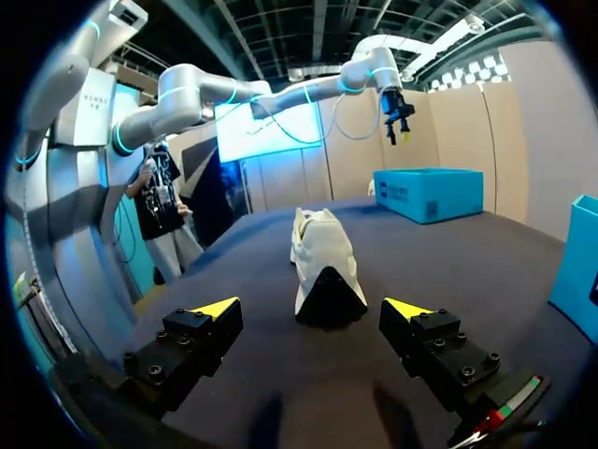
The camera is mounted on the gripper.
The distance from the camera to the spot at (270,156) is 200.9 centimetres.
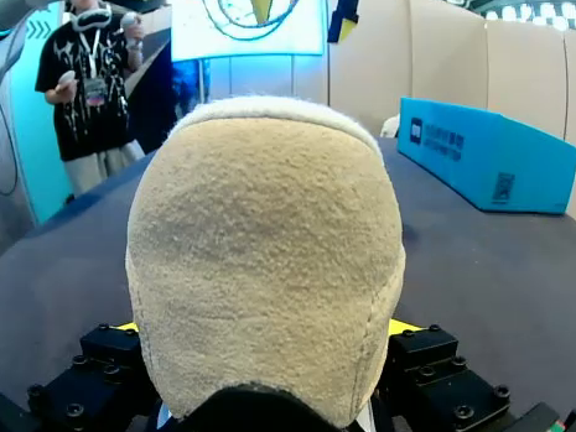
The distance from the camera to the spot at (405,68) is 160.5 centimetres.
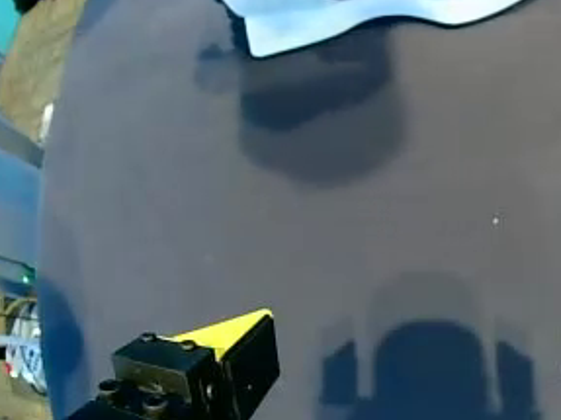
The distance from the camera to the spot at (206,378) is 8.2 centimetres.
